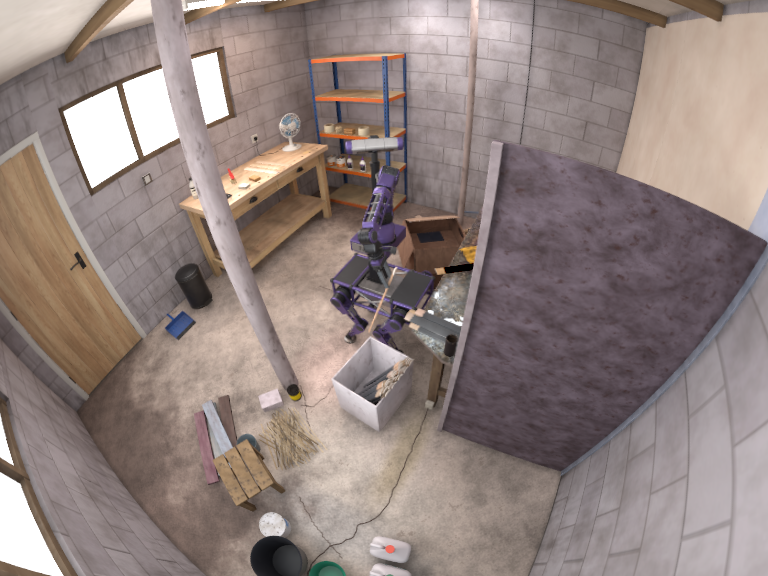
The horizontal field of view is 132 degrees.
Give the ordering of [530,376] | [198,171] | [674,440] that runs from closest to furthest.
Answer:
[674,440] < [198,171] < [530,376]

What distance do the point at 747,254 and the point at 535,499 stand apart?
5.594 ft

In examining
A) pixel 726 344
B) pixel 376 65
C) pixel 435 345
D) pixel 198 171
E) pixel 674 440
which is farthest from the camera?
pixel 376 65

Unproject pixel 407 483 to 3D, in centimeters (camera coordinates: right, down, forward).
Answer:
(13.7, 114.1, 171.9)

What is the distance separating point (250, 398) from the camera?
215.2 centimetres

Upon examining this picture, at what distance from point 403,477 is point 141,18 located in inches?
135.50

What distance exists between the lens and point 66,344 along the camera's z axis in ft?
5.919

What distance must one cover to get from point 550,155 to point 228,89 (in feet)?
10.056

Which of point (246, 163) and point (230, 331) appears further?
point (246, 163)

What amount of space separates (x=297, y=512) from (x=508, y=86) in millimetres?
3714

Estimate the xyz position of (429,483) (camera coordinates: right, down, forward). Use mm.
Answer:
(266, 1142, 1712)

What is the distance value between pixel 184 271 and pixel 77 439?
1708 millimetres

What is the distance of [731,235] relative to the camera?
20.88 inches

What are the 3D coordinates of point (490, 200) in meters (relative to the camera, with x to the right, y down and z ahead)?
(0.292, -0.240, 0.863)

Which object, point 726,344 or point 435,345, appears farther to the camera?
point 435,345

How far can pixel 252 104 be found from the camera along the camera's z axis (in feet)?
9.366

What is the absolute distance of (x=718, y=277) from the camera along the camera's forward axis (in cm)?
61.1

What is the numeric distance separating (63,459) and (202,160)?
5.830ft

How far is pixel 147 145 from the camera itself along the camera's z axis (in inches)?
83.24

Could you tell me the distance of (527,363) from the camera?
4.012 feet

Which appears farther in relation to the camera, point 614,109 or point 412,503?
point 614,109

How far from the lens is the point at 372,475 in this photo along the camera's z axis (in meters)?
1.764

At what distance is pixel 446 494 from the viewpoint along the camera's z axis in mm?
1654
